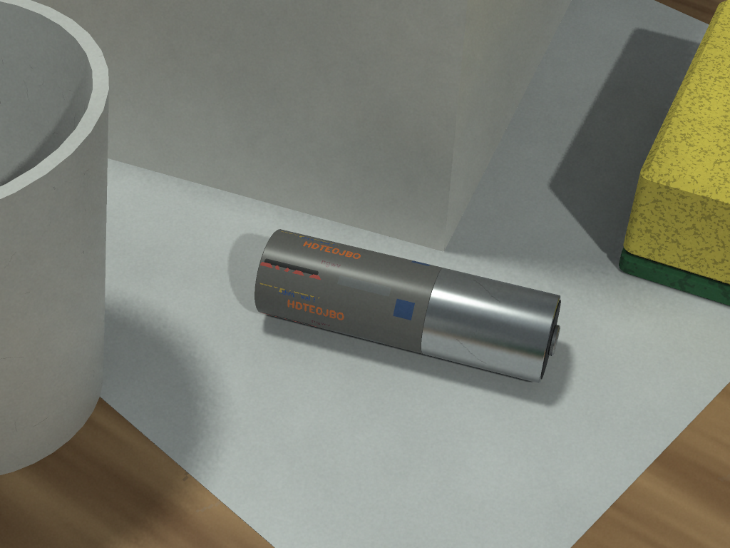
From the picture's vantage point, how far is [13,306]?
221 millimetres

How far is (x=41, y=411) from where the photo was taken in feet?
0.819

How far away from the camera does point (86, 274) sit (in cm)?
23.7

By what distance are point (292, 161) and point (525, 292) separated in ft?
0.249

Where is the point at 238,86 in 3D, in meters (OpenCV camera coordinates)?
(-0.032, -0.047, 0.302)

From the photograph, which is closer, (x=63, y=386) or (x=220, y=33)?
(x=63, y=386)

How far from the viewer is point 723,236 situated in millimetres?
287

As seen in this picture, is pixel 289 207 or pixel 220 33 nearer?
pixel 220 33

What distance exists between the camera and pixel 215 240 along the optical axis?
31.4 cm

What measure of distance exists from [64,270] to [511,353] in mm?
102

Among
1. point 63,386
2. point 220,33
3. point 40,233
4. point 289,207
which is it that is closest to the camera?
point 40,233

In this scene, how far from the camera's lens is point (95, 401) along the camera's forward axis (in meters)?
0.272

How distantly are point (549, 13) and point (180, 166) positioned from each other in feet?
0.413

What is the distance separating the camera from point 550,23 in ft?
1.237

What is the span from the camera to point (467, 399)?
27.7cm

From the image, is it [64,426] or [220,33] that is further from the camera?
[220,33]

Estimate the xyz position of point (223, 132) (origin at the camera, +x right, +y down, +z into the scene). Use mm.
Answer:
(-37, -37, 315)

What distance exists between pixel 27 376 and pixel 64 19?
72mm

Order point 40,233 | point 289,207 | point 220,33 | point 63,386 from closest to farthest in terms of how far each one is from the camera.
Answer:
point 40,233, point 63,386, point 220,33, point 289,207

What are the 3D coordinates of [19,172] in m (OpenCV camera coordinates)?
(-0.078, -0.023, 0.268)

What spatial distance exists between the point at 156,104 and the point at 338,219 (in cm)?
5.7

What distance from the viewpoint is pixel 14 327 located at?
225 mm

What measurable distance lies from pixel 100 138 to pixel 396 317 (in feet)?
0.281
